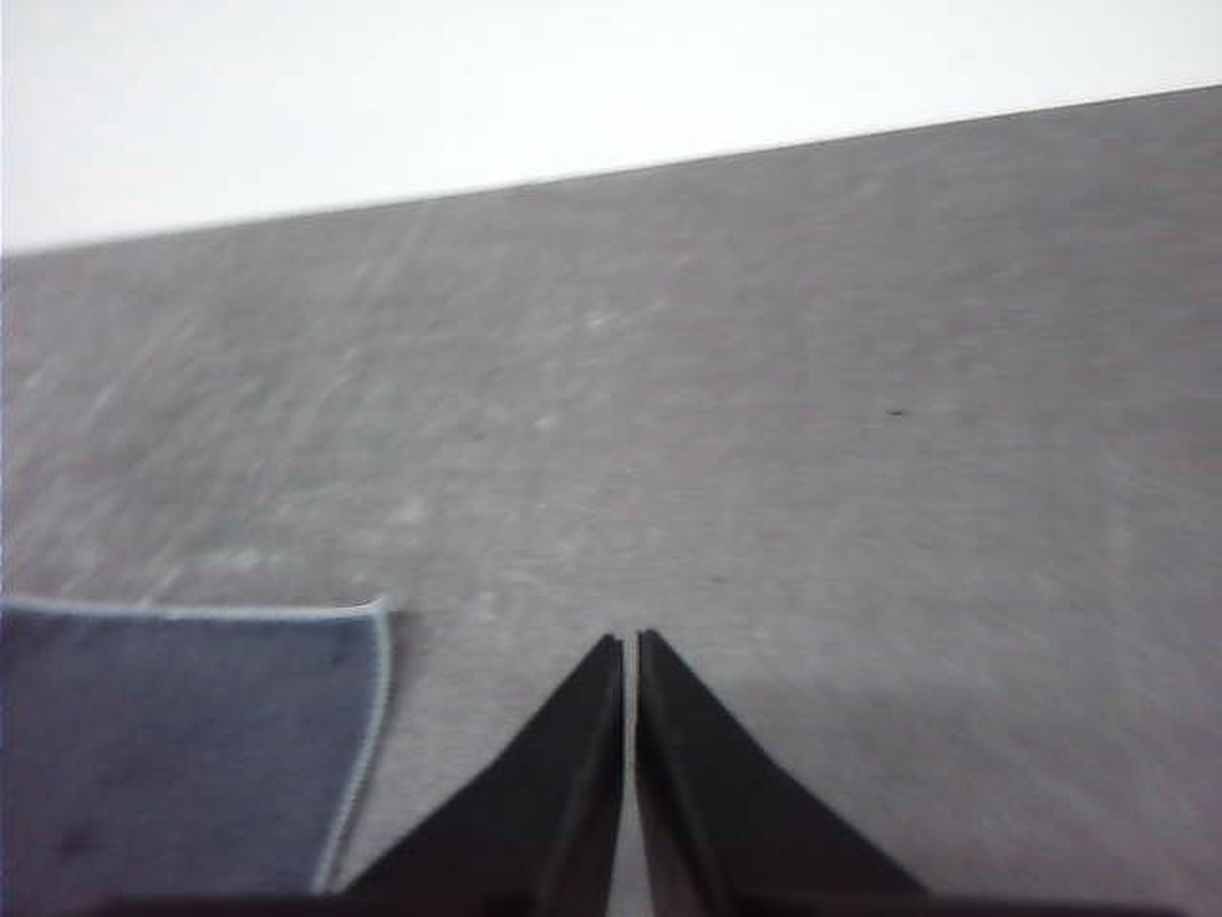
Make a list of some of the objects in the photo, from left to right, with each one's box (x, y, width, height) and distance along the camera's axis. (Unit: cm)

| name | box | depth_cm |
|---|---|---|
| dark gray cloth | [0, 602, 386, 315] | 38.3 |
| dark gray cloth | [4, 88, 1218, 827] | 41.7 |

